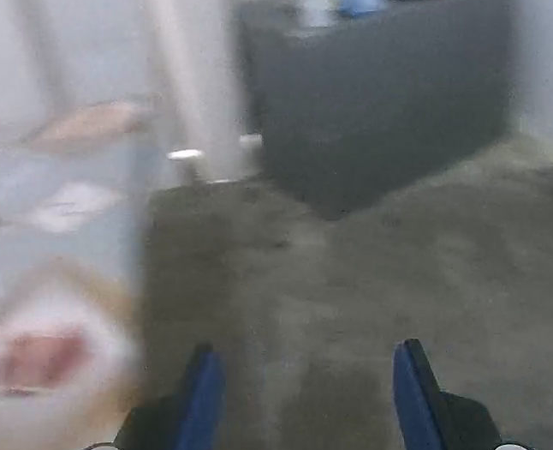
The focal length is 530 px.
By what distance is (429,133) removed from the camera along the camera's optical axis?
0.993 m

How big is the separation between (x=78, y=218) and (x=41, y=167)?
9.4cm

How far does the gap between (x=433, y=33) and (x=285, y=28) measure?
274 millimetres

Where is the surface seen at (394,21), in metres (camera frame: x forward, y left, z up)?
(0.830, -0.194, 0.347)

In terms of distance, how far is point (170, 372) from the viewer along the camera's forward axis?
2.458 feet

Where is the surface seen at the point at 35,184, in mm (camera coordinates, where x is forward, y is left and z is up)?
(355, 176, 30)

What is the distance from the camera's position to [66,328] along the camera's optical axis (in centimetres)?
23.8

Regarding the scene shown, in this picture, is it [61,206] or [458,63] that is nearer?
[61,206]

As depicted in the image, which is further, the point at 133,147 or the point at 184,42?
the point at 184,42

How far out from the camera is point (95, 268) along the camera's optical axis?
0.893ft

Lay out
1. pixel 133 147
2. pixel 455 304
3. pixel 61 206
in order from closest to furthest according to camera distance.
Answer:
pixel 61 206 → pixel 133 147 → pixel 455 304

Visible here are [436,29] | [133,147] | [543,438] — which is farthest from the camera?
[436,29]

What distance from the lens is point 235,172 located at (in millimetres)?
1187

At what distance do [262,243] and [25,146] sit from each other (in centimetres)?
58.5

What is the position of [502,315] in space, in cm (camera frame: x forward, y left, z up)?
(71.8, -33.1, -13.2)

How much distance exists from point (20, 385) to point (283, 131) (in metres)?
0.841

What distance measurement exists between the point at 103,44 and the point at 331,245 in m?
0.639

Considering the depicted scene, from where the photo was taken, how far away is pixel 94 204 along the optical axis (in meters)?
0.320

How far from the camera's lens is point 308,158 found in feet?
3.098

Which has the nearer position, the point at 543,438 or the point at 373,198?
the point at 543,438

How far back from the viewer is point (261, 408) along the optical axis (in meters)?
0.673

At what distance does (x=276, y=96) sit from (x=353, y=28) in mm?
220

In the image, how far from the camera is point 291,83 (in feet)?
2.931
